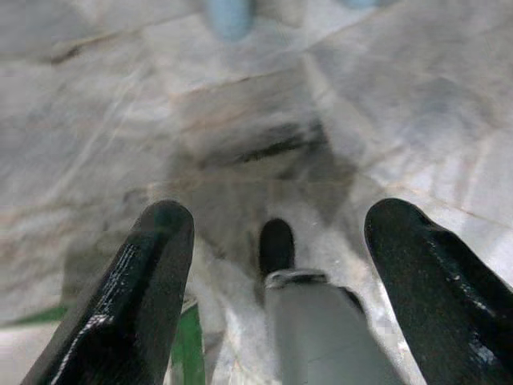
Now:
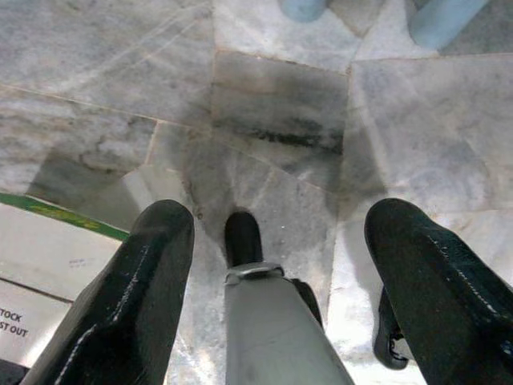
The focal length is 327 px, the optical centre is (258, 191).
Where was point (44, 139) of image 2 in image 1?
[56, 246]
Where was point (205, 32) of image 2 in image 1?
[156, 88]
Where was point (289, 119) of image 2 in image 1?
[266, 132]
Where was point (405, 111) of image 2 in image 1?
[370, 76]
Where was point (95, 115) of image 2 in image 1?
[91, 205]
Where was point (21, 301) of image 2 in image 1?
out of view
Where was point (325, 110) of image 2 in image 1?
[295, 108]
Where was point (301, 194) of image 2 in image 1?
[307, 195]
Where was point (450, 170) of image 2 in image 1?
[438, 110]
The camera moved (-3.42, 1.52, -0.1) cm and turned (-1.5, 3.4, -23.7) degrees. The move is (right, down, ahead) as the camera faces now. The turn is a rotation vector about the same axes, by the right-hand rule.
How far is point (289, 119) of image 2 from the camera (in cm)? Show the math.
Same point in image 1: (266, 132)
Lens distortion: small
With the camera's turn undone = (266, 132) rotated by (1.5, -3.4, 23.7) degrees = (272, 128)
Parallax in x = 272 − 289 = -17 px
Pixels from centre = 272 − 258 = 14 px
Depth = (focal length × move right − pixels from centre × move ahead) / parallax = (327 × (-3.42) − 14 × (-0.1)) / (-17) = (-1118.34 − (-1.4)) / (-17) = -1116.94 / (-17) = 65.7 cm
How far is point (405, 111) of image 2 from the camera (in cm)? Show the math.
Same point in image 1: (370, 76)
Lens distortion: small
With the camera's turn undone = (370, 76) rotated by (1.5, -3.4, 23.7) degrees = (388, 119)
Parallax in x = 388 − 405 = -17 px
Pixels from centre = 388 − 258 = 130 px
Depth = (focal length × move right − pixels from centre × move ahead) / parallax = (327 × (-3.42) − 130 × (-0.1)) / (-17) = (-1118.34 − (-13)) / (-17) = -1105.34 / (-17) = 65.0 cm
